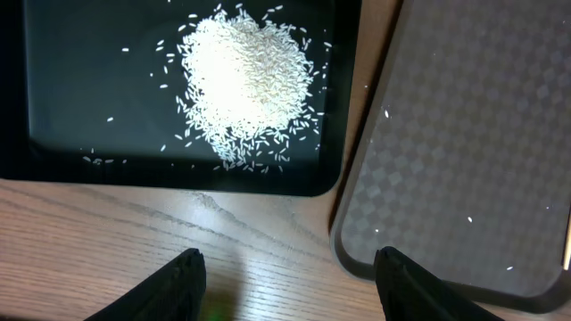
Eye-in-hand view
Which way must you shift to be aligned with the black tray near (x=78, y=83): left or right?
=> Left
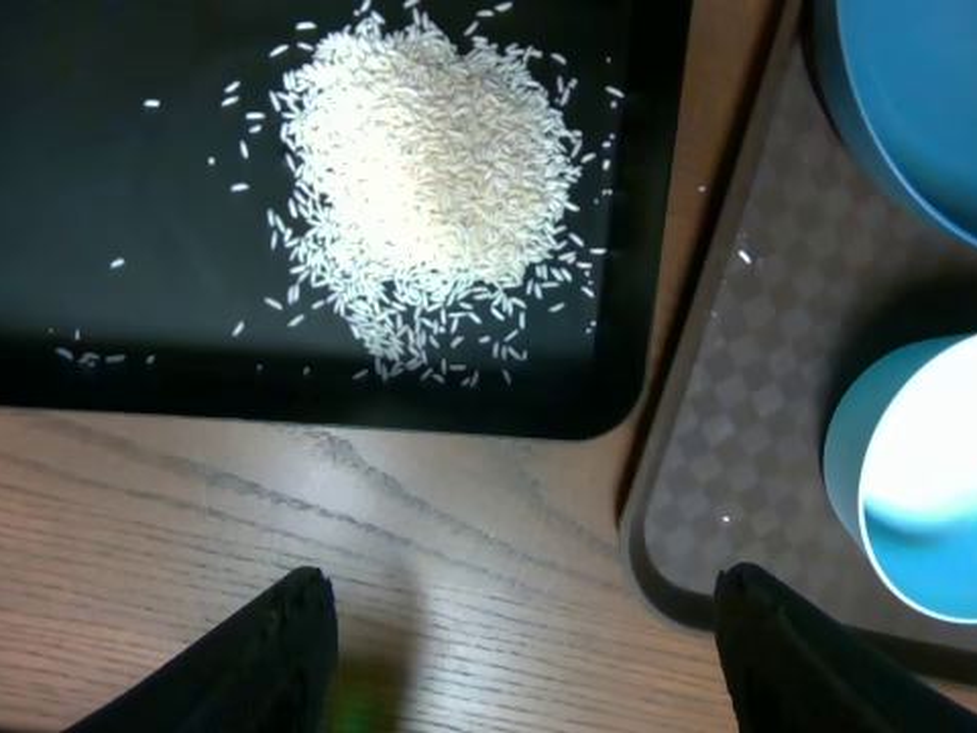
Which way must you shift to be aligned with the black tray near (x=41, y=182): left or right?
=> Left
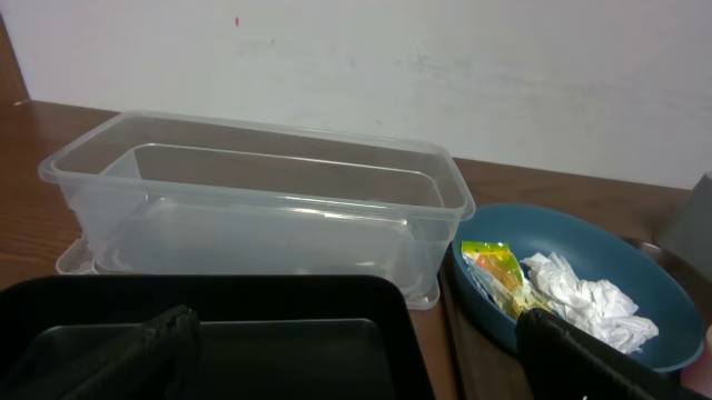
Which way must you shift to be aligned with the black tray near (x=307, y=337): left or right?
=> Left
